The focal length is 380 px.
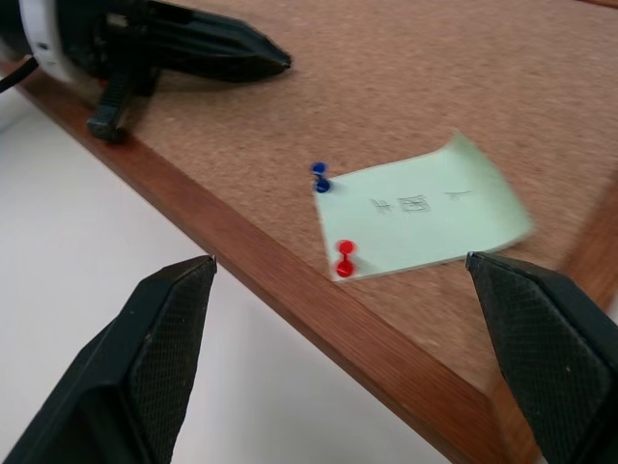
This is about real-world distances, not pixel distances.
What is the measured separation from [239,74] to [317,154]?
7.4 cm

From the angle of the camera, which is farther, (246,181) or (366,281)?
(246,181)

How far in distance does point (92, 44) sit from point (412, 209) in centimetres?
17.1

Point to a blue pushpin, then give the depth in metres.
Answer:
(321, 176), 0.158 metres

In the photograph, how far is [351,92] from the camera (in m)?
0.202

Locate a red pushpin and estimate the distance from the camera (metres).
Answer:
[344,259], 0.138 metres

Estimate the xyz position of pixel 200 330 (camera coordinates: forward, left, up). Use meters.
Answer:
(0.092, 0.025, -0.023)

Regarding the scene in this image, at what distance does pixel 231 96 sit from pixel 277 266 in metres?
0.114

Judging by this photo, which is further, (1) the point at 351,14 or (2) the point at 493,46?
(1) the point at 351,14

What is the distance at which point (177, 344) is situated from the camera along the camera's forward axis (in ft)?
0.245

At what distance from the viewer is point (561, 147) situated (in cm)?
16.7

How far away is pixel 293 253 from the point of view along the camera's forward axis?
0.145 m

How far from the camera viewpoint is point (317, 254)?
5.69 inches

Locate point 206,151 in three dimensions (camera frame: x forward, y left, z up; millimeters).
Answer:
(184, 47, 39)

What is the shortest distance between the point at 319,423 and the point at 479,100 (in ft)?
0.551

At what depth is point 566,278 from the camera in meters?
0.076

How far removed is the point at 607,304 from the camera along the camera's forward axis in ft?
0.402

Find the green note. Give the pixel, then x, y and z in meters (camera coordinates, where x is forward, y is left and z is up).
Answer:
(425, 217), at (0.149, -0.048, 0.006)

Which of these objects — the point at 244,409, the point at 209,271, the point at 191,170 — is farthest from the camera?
the point at 191,170

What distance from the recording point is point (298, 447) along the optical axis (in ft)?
0.389
